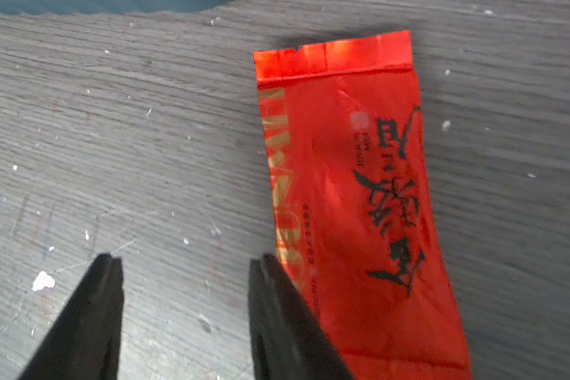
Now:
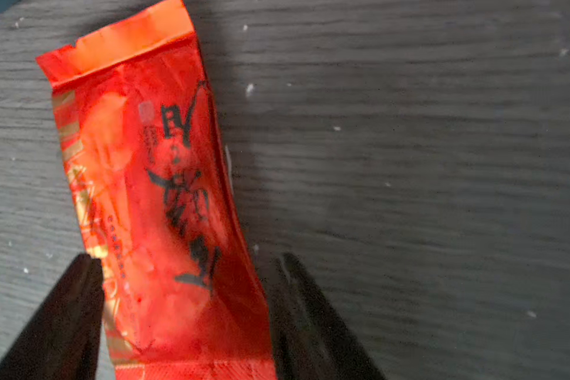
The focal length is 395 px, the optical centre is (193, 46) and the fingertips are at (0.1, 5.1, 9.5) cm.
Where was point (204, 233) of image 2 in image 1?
[409, 237]
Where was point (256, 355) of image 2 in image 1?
[444, 363]
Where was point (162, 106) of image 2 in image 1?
[378, 119]
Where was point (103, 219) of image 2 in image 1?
[299, 205]
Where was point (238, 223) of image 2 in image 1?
[434, 237]
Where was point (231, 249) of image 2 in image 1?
[429, 258]
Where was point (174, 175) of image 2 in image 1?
[383, 180]
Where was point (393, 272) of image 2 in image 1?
out of view
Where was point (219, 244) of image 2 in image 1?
[422, 250]
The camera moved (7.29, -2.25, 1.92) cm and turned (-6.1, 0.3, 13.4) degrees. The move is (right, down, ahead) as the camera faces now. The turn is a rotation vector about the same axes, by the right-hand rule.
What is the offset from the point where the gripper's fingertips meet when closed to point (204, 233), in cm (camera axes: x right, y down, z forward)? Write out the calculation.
In image 1: (409, 237)
Lens distortion: small
Corrected for the turn = (409, 237) rotated by (6.1, -0.3, -13.4) degrees = (430, 136)
Shift in x = 430 - 204 = 226 px
Pixels from centre = 430 - 193 = 237 px
Depth = (focal length · move right - pixels from centre · move ahead) / shift = (395 · 7.29 - 237 · 1.92) / 226 = (2879.55 - 455.04) / 226 = 2424.51 / 226 = 10.7 cm
Right of the camera ≈ 0.3 cm
Down from the camera ≈ 4.7 cm
From the fingertips = (right, down, depth) - fingertips = (0.3, 4.7, 10.7) - (0.1, 5.1, 9.5) = (0.2, -0.4, 1.2) cm
Between the fingers? maybe
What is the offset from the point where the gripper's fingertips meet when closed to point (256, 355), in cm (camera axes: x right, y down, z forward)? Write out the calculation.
In image 1: (444, 363)
Lens distortion: small
Corrected for the turn = (444, 363) rotated by (6.1, -0.3, -13.4) degrees = (482, 239)
Shift in x = 482 - 256 = 226 px
Pixels from centre = 482 - 193 = 289 px
Depth = (focal length · move right - pixels from centre · move ahead) / shift = (395 · 7.29 - 289 · 1.92) / 226 = (2879.55 - 554.88) / 226 = 2324.67 / 226 = 10.3 cm
Right of the camera ≈ 1.6 cm
Down from the camera ≈ 7.5 cm
From the fingertips = (right, down, depth) - fingertips = (1.6, 7.5, 10.3) - (0.1, 5.1, 9.5) = (1.5, 2.4, 0.8) cm
Between the fingers? no
